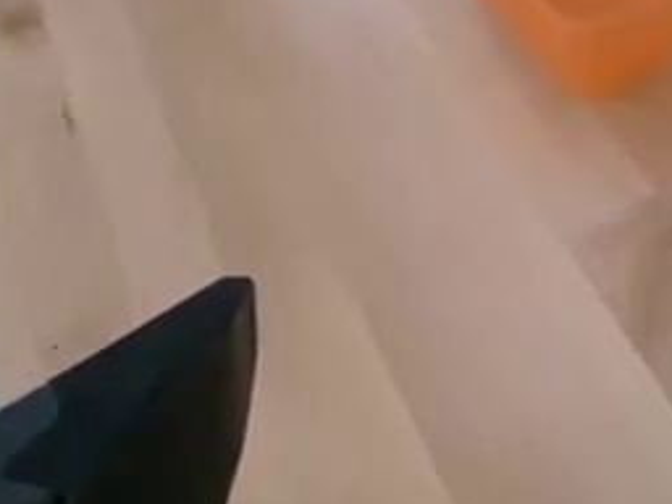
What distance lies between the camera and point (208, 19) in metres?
0.491

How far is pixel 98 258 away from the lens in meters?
0.431

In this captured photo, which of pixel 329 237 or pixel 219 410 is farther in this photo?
pixel 329 237

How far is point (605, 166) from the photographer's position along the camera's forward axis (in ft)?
1.264

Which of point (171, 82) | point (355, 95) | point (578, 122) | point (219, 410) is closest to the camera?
point (219, 410)

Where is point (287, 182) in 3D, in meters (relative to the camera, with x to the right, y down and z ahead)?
(-0.023, -0.035, 0.425)

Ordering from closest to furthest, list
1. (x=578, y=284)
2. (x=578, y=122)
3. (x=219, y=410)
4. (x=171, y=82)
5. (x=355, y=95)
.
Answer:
(x=219, y=410) < (x=578, y=284) < (x=578, y=122) < (x=355, y=95) < (x=171, y=82)

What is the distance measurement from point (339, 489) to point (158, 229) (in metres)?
0.160

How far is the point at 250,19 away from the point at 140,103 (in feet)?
0.256

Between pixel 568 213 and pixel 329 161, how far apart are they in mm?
120

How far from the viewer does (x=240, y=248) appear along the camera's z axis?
0.413 metres

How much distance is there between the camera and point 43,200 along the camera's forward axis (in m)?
0.457

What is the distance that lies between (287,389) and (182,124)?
0.164m

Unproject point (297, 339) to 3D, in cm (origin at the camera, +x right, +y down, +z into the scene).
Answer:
(-1.6, 3.8, 38.3)

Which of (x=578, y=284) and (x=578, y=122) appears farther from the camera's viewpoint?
(x=578, y=122)

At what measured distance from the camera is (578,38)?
0.356 meters

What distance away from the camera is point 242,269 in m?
0.407

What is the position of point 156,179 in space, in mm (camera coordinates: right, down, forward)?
(-92, -38, 445)

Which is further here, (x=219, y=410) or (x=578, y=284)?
(x=578, y=284)

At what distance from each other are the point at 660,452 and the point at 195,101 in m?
0.290

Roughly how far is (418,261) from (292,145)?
0.096 metres

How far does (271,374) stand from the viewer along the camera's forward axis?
379mm

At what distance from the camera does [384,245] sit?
1.296 feet
